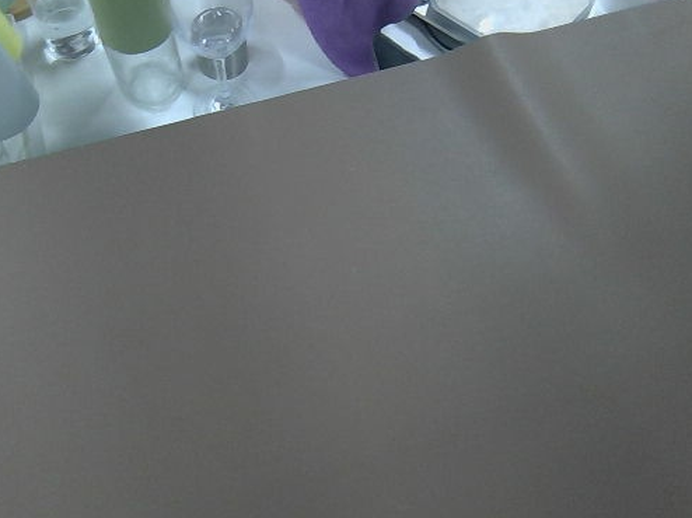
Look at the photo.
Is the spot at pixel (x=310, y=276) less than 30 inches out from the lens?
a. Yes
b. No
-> a
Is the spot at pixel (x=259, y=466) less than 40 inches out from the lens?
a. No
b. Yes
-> b
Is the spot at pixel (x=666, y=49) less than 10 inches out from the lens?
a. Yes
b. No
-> b
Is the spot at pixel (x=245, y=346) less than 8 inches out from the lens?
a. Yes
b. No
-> b
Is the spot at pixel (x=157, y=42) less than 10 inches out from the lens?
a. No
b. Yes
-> a
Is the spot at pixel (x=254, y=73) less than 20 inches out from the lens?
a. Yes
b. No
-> b
